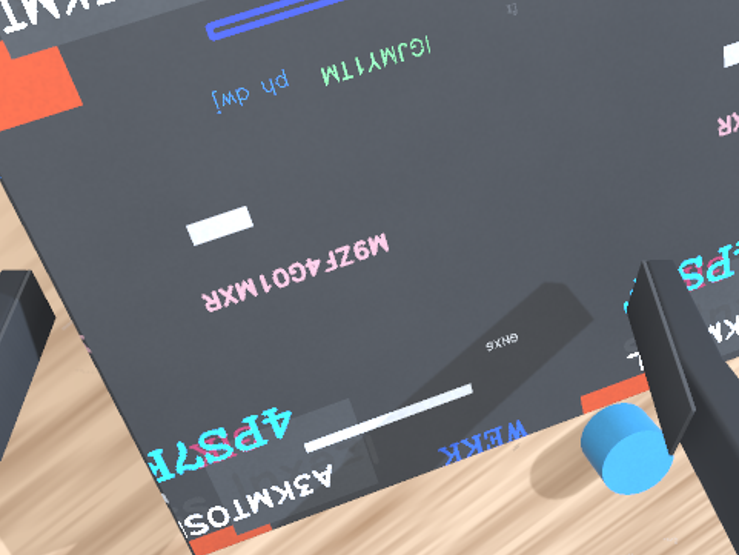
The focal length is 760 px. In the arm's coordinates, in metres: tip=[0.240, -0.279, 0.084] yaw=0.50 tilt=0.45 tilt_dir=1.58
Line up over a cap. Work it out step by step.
Cap: at (626, 449)
Where the gripper would land: (311, 222)
Error right in the picture ~ 0.075 m
Error up in the picture ~ -0.065 m
Picture right, in the arm's axes = (cos(yaw), sin(yaw)) = (cos(0.50), sin(0.50)) = (0.878, 0.479)
Picture up, in the arm's axes = (-sin(yaw), cos(yaw)) = (-0.479, 0.878)
Move = error right * picture right + error up * picture up = 0.075 * (0.878, 0.479) + (-0.065) * (-0.479, 0.878) = (0.097, -0.021) m
Target = tip + move = (0.240, -0.279) + (0.097, -0.021) = (0.337, -0.300) m
Length of the move = sqrt(0.097**2 + (-0.021)**2) = 0.099 m
Lined up before the move (within 0.02 m)? 0.099 >= 0.02, so no
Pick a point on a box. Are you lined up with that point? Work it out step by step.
Box: at (418, 149)
Where the gripper would land: (311, 222)
Error right in the picture ~ 0.014 m
Error up in the picture ~ 0.025 m
Picture right, in the arm's axes = (cos(yaw), sin(yaw)) = (cos(0.50), sin(0.50)) = (0.878, 0.479)
Picture up, in the arm's axes = (-sin(yaw), cos(yaw)) = (-0.479, 0.878)
Move = error right * picture right + error up * picture up = 0.014 * (0.878, 0.479) + 0.025 * (-0.479, 0.878) = (0.000, 0.029) m
Target = tip + move = (0.240, -0.279) + (0.000, 0.029) = (0.240, -0.250) m
Length of the move = sqrt(0.000**2 + 0.029**2) = 0.029 m
Lined up (within 0.02 m)? 0.029 >= 0.02, so no
